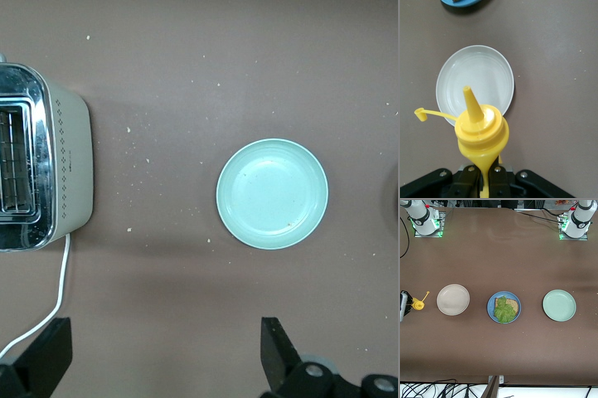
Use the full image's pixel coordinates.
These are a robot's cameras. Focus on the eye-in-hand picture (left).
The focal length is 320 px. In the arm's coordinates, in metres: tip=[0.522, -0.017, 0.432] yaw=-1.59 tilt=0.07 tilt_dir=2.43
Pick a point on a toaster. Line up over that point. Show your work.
Toaster: at (12, 158)
Where the gripper would land: (192, 202)
Error right in the picture ≈ -0.247 m
Error up in the picture ≈ 0.087 m
Picture right, in the arm's axes = (cos(yaw), sin(yaw)) = (cos(-1.59), sin(-1.59)) = (-0.019, -1.000)
Picture up, in the arm's axes = (-sin(yaw), cos(yaw)) = (1.000, -0.019)
Move = error right · picture right + error up · picture up = -0.247 · (-0.019, -1.000) + 0.087 · (1.000, -0.019) = (0.092, 0.245) m
Target = tip + move = (0.522, -0.017) + (0.092, 0.245) = (0.614, 0.228) m
Distance to move = √(0.092² + 0.245²) = 0.262 m
Lined up to begin with (within 0.02 m)? 0.262 ≥ 0.02, so no
